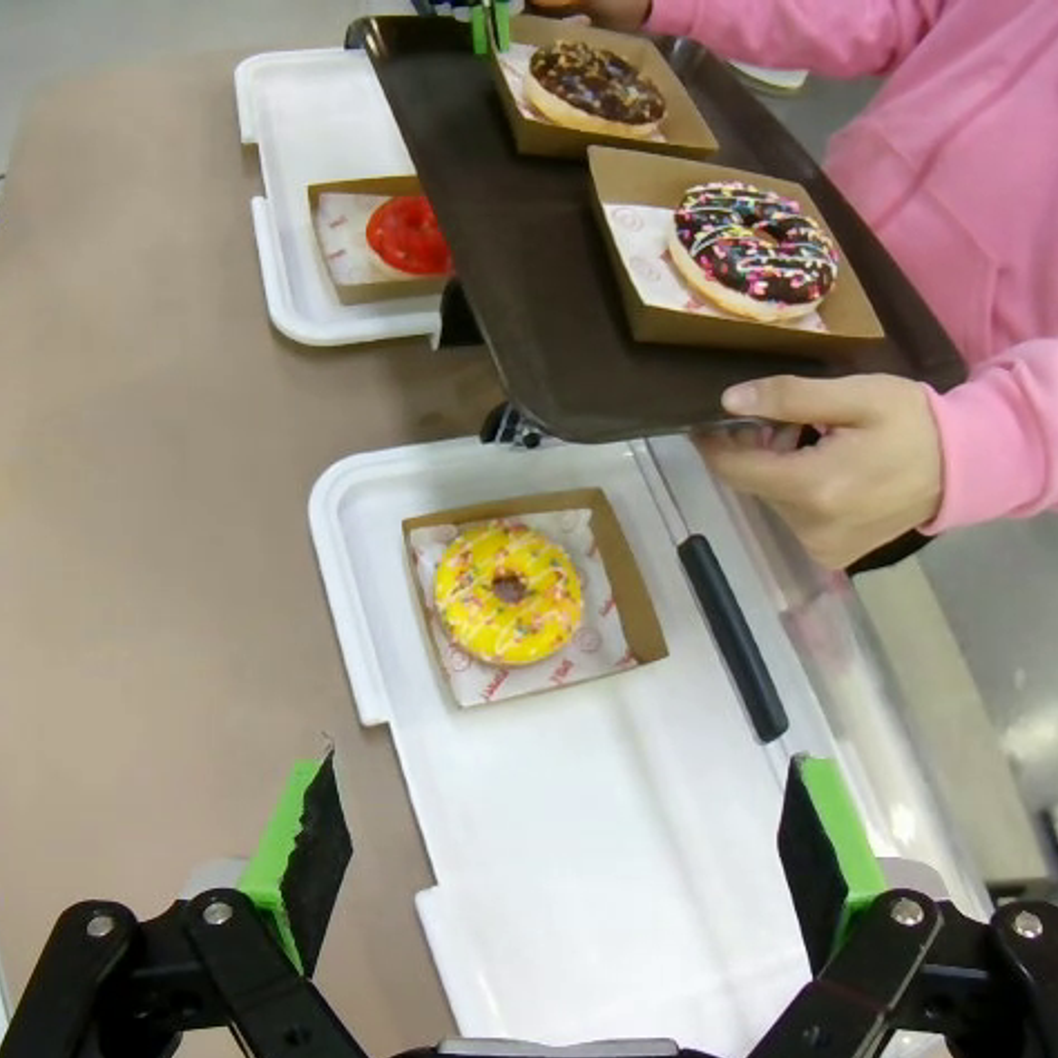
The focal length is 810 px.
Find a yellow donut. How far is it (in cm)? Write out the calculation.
Pixel: (507, 585)
Edges: (436, 593), (581, 593)
Size in the image = 581 - 436 = 145 px
Physical size ~ 9.2 cm
Distance = focal length * physical size / size in the image = 810 * 9.2 / 145 = 51.4 cm
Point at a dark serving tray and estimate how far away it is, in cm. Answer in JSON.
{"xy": [527, 239], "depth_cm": 39.6}
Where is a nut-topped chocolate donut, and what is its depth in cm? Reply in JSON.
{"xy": [585, 88], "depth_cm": 43.3}
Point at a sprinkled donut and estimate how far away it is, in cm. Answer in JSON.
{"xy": [746, 244], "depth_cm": 38.5}
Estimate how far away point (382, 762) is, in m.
0.464
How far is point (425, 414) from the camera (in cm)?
58.8
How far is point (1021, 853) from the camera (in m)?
1.570
